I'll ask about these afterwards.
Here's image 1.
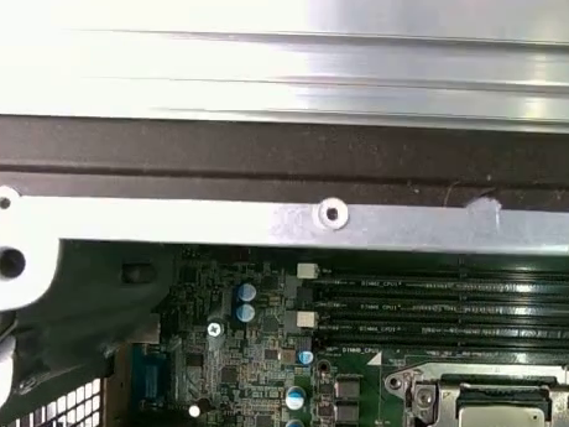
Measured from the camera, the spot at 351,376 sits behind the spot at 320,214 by 13.9 centimeters.
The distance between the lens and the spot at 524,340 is 20.8 centimeters.
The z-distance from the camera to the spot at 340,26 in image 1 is 26.0 centimeters.
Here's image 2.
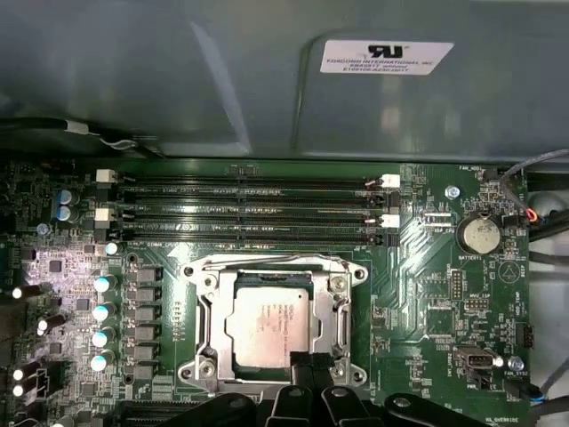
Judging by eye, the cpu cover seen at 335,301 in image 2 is 18.8 centimeters from the camera.
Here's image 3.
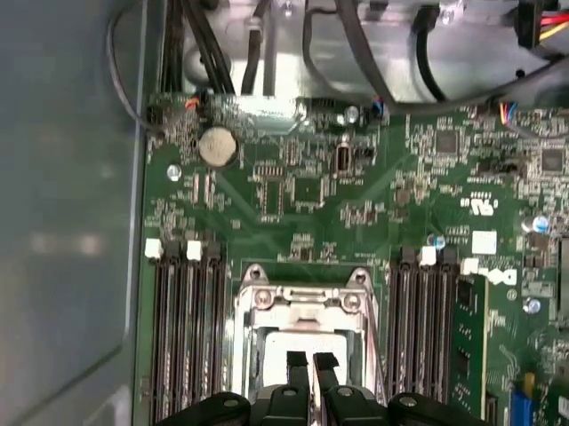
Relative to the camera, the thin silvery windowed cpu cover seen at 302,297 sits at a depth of 18.2 centimeters.
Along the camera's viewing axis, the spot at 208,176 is 18.9 centimeters out.
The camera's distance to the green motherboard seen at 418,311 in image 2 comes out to 19.4 centimeters.
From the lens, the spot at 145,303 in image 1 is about 15.9 centimeters away.
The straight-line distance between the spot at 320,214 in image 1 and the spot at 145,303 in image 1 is 10.3 centimeters.
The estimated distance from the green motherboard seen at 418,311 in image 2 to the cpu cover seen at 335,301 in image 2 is 4.8 centimeters.
